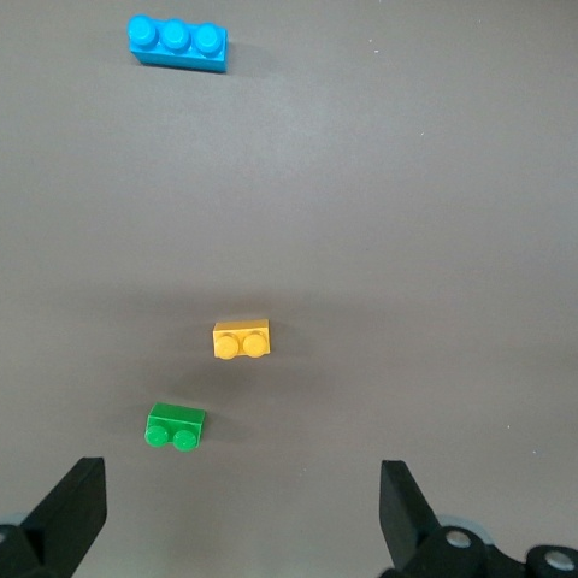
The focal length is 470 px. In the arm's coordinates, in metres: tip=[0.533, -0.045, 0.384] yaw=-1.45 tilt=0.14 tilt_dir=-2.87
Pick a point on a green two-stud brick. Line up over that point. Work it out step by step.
Green two-stud brick: at (176, 426)
Where the gripper would land: (258, 272)
Offset right in the image ≈ -0.097 m
Offset up in the image ≈ -0.168 m
Image right, in the arm's axes = (cos(yaw), sin(yaw)) = (cos(-1.45), sin(-1.45)) = (0.121, -0.993)
Image up, in the arm's axes = (-sin(yaw), cos(yaw)) = (0.993, 0.121)
Move = offset right × image right + offset up × image up = -0.097 × (0.121, -0.993) + (-0.168) × (0.993, 0.121) = (-0.179, 0.076) m
Goal = tip + move = (0.533, -0.045) + (-0.179, 0.076) = (0.354, 0.031) m
Length of the move = √((-0.179)² + 0.076²) = 0.194 m
Lined up already (within 0.02 m)? 0.194 ≥ 0.02, so no
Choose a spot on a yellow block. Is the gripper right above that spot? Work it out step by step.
Yellow block: at (243, 341)
Where the gripper would land: (258, 272)
Offset right in the image ≈ -0.016 m
Offset up in the image ≈ -0.066 m
Image right, in the arm's axes = (cos(yaw), sin(yaw)) = (cos(-1.45), sin(-1.45)) = (0.121, -0.993)
Image up, in the arm's axes = (-sin(yaw), cos(yaw)) = (0.993, 0.121)
Move = offset right × image right + offset up × image up = -0.016 × (0.121, -0.993) + (-0.066) × (0.993, 0.121) = (-0.067, 0.008) m
Goal = tip + move = (0.533, -0.045) + (-0.067, 0.008) = (0.466, -0.037) m
Length of the move = √((-0.067)² + 0.008²) = 0.067 m
Lined up (within 0.02 m)? 0.067 ≥ 0.02, so no
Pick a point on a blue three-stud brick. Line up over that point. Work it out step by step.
Blue three-stud brick: at (177, 41)
Where the gripper would land: (258, 272)
Offset right in the image ≈ -0.071 m
Offset up in the image ≈ 0.235 m
Image right, in the arm's axes = (cos(yaw), sin(yaw)) = (cos(-1.45), sin(-1.45)) = (0.121, -0.993)
Image up, in the arm's axes = (-sin(yaw), cos(yaw)) = (0.993, 0.121)
Move = offset right × image right + offset up × image up = -0.071 × (0.121, -0.993) + 0.235 × (0.993, 0.121) = (0.225, 0.099) m
Goal = tip + move = (0.533, -0.045) + (0.225, 0.099) = (0.758, 0.054) m
Length of the move = √(0.225² + 0.099²) = 0.246 m
Lined up already (within 0.02 m)? 0.246 ≥ 0.02, so no
